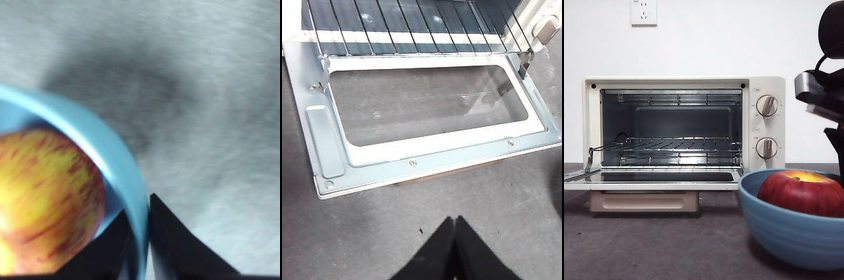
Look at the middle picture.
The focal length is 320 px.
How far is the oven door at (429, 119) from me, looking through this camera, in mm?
398 millimeters.
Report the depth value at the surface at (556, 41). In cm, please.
58.2 centimeters.
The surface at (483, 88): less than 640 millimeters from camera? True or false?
True.
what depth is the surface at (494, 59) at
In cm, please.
43.4 centimeters.
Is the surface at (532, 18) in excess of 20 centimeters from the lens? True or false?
True.
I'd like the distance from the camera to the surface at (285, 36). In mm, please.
325 millimeters.
